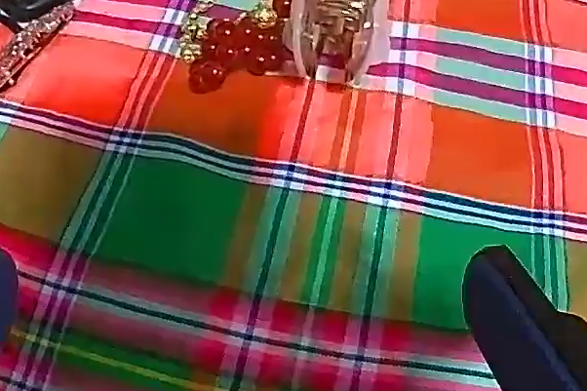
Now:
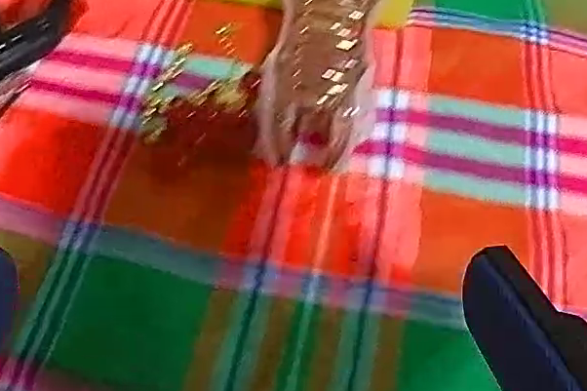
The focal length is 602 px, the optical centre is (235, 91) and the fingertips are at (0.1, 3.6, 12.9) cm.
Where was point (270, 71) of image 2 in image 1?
out of view
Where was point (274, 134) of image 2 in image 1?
[301, 47]
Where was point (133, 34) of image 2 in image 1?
out of view
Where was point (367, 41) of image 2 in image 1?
out of view
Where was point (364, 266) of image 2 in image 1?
[382, 168]
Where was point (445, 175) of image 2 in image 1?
[453, 95]
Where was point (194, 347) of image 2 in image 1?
[230, 238]
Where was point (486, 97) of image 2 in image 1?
[488, 31]
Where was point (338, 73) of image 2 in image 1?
out of view
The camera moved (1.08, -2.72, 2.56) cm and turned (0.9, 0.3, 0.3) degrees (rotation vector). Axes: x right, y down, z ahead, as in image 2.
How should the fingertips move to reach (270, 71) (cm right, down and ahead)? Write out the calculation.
Match in image 1: out of view, so can't triangulate
Depth by eye ≈ 19.1 cm
Right of the camera = (x − centre x) × depth ÷ focal length = (270 − 235) × 19.1 ÷ 602 = 1.1 cm
Down from the camera = (y − centre y) × depth ÷ focal length = (71 − 91) × 19.1 ÷ 602 = -0.6 cm
From the fingertips = (right, down, depth) − fingertips = (1.1, -0.6, 19.1) − (0.1, 3.6, 12.9) = (1.0, -4.2, 6.2) cm
Between the fingers? no
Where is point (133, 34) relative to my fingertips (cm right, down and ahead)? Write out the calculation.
Match in image 1: out of view, so can't triangulate
Depth by eye ≈ 26.0 cm
Right of the camera = (x − centre x) × depth ÷ focal length = (133 − 235) × 26.0 ÷ 602 = -4.4 cm
Down from the camera = (y − centre y) × depth ÷ focal length = (34 − 91) × 26.0 ÷ 602 = -2.5 cm
From the fingertips = (right, down, depth) − fingertips = (-4.4, -2.5, 26.0) − (0.1, 3.6, 12.9) = (-4.5, -6.1, 13.1) cm
Between the fingers? no
